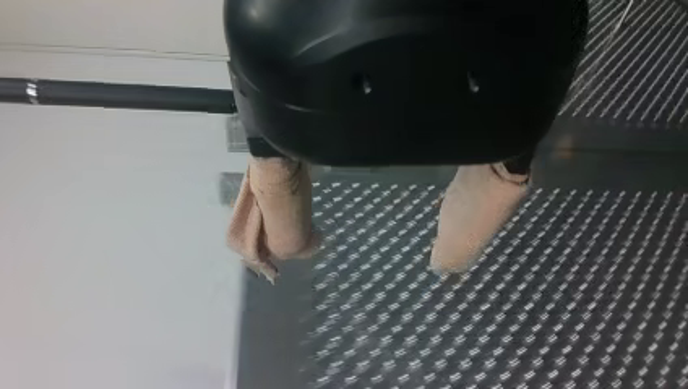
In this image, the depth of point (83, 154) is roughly 0.509 m.
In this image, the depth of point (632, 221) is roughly 0.517 m.
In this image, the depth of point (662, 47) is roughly 0.802 m.
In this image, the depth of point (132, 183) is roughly 0.490 m.
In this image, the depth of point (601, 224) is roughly 0.509 m.
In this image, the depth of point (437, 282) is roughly 0.432 m.
